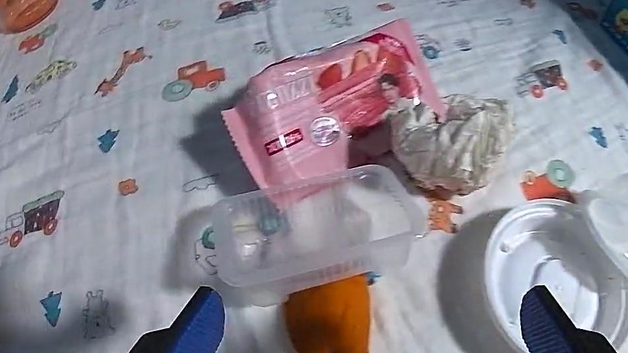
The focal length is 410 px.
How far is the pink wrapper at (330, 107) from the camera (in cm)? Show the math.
True size: about 6.1 cm
Endpoints: (308, 53), (350, 155)
Apparent size = sqrt((350 - 308)^2 + (155 - 53)^2) = 110 px
Distance = focal length * true size / apparent size = 410 * 6.1 / 110 = 22.7 cm
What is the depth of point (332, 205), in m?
0.215
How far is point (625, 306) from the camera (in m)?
0.184
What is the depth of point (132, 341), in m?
0.164
